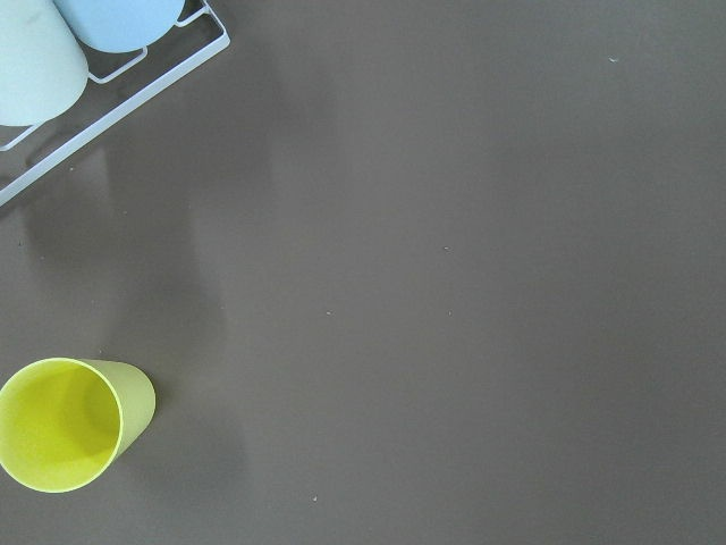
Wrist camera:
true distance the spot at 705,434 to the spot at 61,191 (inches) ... 20.1
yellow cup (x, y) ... 57,424
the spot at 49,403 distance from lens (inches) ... 13.5
